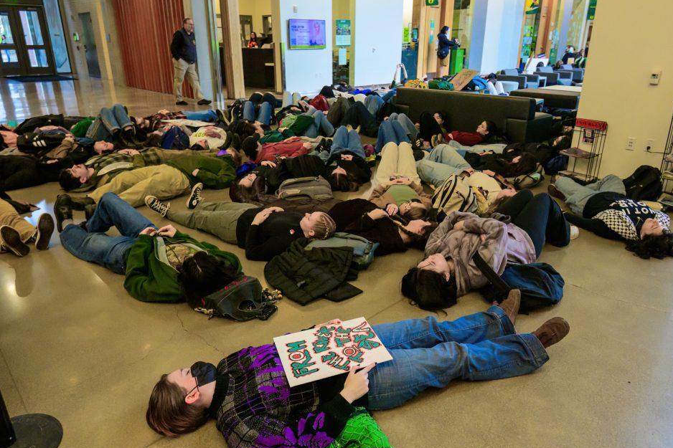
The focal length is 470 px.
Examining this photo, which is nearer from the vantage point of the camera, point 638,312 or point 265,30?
point 638,312

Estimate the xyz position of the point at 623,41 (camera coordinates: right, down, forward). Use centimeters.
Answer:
(291, -186, 489)

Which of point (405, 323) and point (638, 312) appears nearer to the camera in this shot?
point (405, 323)

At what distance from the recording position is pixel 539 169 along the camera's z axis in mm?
5682

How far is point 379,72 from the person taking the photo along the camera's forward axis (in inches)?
600

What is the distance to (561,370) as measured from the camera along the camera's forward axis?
8.03 ft

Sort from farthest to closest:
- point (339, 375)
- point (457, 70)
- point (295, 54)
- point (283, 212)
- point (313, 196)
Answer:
point (457, 70) → point (295, 54) → point (313, 196) → point (283, 212) → point (339, 375)

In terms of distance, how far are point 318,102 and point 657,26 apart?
5399 mm

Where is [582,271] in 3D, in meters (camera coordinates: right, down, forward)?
(1.78, 0.34, 3.51)

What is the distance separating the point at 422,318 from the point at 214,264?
124 cm

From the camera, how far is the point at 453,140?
6.95 metres

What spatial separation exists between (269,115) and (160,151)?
2.79 meters

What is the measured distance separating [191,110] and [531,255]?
903 cm

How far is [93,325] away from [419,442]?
6.52 feet

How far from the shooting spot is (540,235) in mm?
3476

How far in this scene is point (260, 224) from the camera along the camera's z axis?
361cm

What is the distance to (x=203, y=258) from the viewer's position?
2.78 meters

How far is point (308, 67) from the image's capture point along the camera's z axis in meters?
13.0

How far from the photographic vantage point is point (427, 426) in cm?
208

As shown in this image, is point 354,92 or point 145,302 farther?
point 354,92

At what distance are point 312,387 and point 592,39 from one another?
4885 millimetres

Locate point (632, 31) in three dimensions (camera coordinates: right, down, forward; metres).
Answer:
(2.95, -1.93, 4.81)

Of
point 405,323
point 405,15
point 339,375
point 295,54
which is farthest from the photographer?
point 405,15
